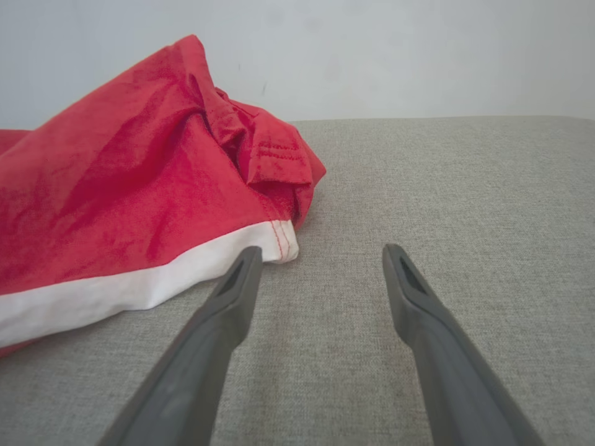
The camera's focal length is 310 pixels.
> Tell me the distance from the viewpoint to the spot at pixel 562,33. Use cm. Roughly is fine.
approx. 42cm
> Depth-wise, the spot at pixel 20,74 or the spot at pixel 258,373: which comes first?
the spot at pixel 258,373
> Which is farther out, the spot at pixel 258,212 or the spot at pixel 594,89?
the spot at pixel 594,89
> The spot at pixel 39,212 or the spot at pixel 499,91, farther from camera?
the spot at pixel 499,91
